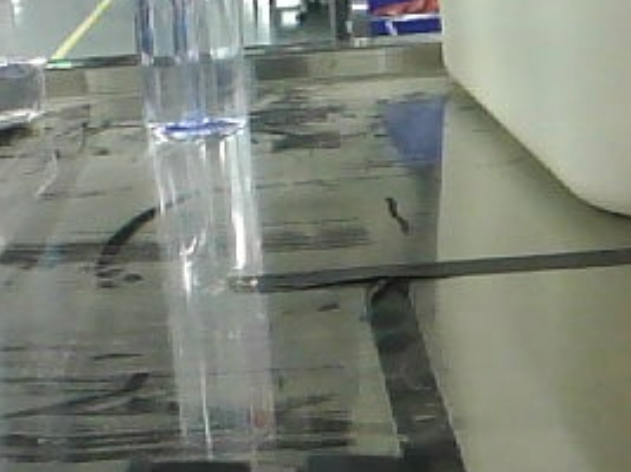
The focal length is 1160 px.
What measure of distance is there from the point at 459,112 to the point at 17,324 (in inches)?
13.25

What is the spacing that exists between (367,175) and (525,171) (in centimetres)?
7.5

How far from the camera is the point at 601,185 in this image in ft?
1.573

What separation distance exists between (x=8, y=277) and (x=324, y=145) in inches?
8.64

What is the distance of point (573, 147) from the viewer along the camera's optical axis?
488 millimetres

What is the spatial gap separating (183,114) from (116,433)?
0.335 metres

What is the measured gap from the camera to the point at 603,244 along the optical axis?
0.458 metres

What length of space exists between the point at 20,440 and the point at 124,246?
165mm

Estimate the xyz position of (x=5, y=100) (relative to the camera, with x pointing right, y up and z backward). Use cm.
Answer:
(-17.3, 7.6, -65.0)

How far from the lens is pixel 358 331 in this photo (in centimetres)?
39.7

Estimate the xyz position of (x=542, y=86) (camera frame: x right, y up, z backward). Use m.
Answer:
(0.099, 0.065, -0.512)

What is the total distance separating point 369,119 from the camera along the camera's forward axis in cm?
67.5

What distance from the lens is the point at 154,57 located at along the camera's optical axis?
642 mm

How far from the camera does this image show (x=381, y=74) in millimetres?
788

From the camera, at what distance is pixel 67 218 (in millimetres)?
530

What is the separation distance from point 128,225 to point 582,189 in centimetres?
19.7

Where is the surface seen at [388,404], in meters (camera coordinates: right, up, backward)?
(0.022, -0.050, -0.347)

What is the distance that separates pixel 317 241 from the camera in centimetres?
48.4
